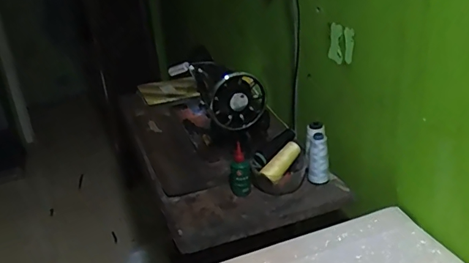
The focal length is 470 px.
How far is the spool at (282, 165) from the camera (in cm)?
102.3
